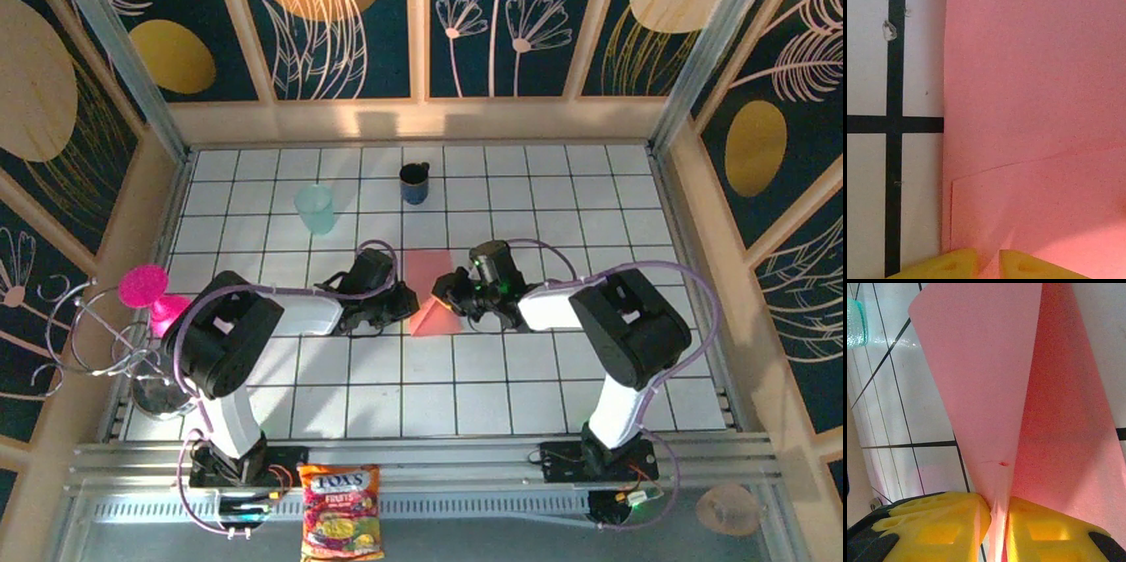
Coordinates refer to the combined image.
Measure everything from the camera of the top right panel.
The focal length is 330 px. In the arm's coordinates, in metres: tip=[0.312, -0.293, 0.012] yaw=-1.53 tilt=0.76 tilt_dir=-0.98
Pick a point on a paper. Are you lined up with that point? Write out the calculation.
Paper: pixel (1068, 82)
Going straight down, the gripper lands at: (981, 262)
Error right in the picture: about 0.035 m
Error up in the picture: about 0.053 m
Picture right, in the arm's axes = (cos(yaw), sin(yaw)) = (cos(-1.53), sin(-1.53)) = (0.041, -0.999)
Picture up, in the arm's axes = (-sin(yaw), cos(yaw)) = (0.999, 0.041)
Move = error right * picture right + error up * picture up = 0.035 * (0.041, -0.999) + 0.053 * (0.999, 0.041) = (0.054, -0.033) m
New position = tip + move = (0.312, -0.293) + (0.054, -0.033) = (0.366, -0.326) m
Distance to move = sqrt(0.054^2 + (-0.033)^2) = 0.063 m
Lined up (within 0.02 m)? 0.063 >= 0.02, so no
